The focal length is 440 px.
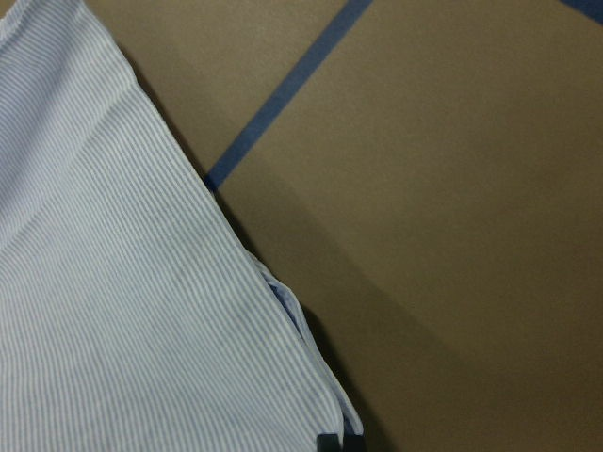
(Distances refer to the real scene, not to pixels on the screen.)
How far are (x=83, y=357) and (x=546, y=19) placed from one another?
0.27 meters

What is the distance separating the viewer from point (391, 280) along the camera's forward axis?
185 mm

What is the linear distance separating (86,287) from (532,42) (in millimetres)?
239

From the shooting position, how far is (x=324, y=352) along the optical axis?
0.19 m

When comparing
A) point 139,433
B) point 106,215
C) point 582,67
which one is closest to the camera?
point 582,67

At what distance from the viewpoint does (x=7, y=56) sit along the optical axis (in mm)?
257

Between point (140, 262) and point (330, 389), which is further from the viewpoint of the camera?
point (140, 262)

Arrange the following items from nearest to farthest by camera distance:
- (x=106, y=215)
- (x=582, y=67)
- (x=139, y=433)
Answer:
(x=582, y=67), (x=139, y=433), (x=106, y=215)

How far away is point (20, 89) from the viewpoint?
0.25 metres

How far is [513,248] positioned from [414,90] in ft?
0.26

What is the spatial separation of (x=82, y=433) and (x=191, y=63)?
19.4cm

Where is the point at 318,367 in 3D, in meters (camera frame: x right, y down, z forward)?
(0.007, 0.059, 0.179)

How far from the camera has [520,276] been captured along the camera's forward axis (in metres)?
0.17

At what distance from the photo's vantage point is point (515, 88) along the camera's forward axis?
0.584 feet

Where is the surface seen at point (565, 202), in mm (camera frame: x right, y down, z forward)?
(102, -8, 168)

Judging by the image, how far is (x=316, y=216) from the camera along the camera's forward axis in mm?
198

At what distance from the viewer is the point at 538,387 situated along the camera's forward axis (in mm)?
164

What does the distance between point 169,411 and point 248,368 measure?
48 mm

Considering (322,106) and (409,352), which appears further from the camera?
(322,106)

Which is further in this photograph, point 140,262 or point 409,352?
point 140,262

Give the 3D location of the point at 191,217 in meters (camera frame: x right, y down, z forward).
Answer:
(-0.053, -0.003, 0.209)

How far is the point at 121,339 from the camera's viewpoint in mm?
218

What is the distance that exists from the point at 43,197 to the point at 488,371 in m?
0.24
